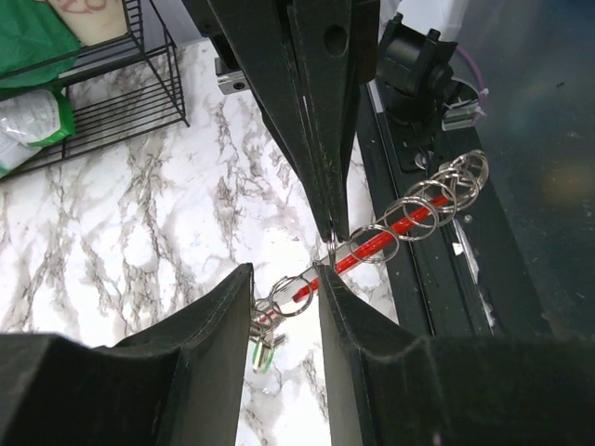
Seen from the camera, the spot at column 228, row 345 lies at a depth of 10 cm.
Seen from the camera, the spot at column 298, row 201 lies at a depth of 51 cm.
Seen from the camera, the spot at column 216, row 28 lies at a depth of 14 cm.
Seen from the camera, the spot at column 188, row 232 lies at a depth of 51 cm.
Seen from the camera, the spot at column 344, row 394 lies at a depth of 6 cm.
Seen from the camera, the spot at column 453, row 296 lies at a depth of 43 cm.
